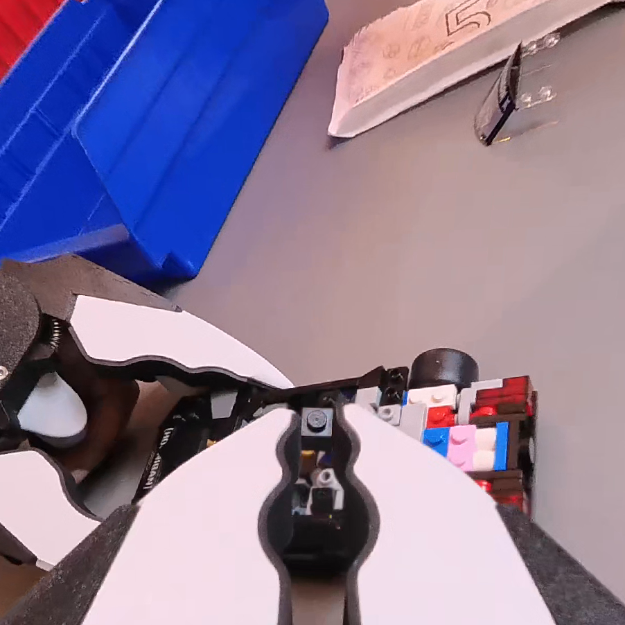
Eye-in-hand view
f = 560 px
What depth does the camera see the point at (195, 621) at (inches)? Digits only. 2.6
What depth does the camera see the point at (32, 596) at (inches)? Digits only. 2.8
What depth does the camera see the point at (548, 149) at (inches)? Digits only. 10.7
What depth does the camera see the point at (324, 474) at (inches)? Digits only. 6.8
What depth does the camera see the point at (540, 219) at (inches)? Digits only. 9.6
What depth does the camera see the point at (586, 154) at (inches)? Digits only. 10.1
